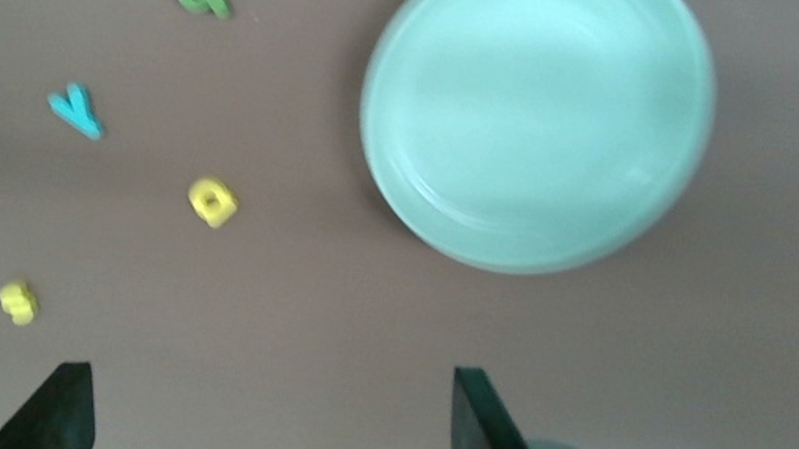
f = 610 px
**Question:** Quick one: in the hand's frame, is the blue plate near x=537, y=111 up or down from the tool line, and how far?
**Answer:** Up by 2.5 inches.

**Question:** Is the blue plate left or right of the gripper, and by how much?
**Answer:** Right by 5.8 inches.

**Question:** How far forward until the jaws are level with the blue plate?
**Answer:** 8.6 inches.

